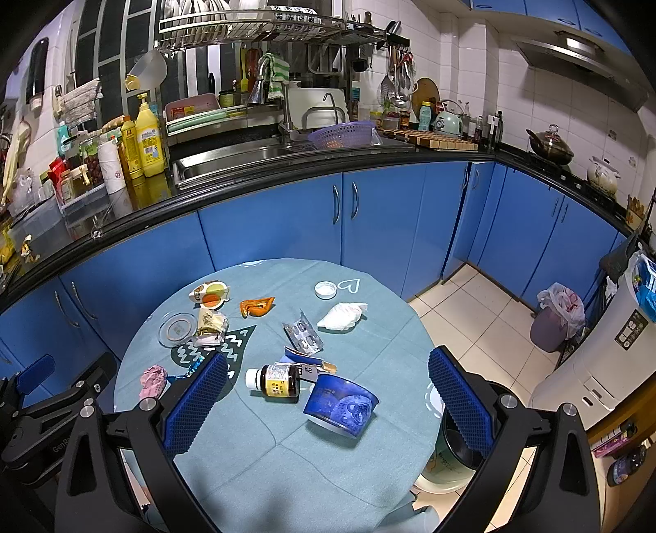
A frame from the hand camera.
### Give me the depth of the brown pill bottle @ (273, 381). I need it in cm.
I'd say 29.3 cm.

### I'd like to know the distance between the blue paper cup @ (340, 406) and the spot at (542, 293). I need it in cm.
Around 133.4 cm, point to point.

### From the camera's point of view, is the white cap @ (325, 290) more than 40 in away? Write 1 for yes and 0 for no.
0

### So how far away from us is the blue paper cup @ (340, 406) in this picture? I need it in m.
Around 0.238 m.

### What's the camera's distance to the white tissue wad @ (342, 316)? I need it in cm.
Estimated at 40.2 cm.

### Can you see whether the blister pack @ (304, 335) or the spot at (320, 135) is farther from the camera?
the spot at (320, 135)

